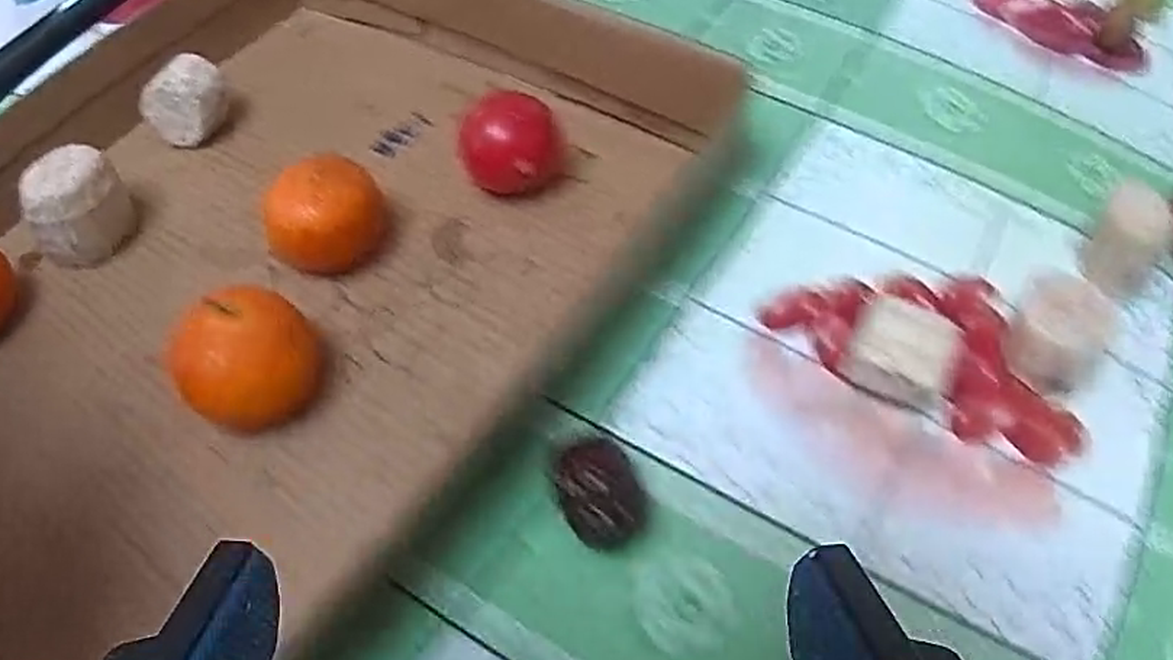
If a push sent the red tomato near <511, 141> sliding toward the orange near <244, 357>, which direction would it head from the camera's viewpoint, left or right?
left

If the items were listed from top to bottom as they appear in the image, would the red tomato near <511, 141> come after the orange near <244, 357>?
no

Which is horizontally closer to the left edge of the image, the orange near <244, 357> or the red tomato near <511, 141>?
the orange

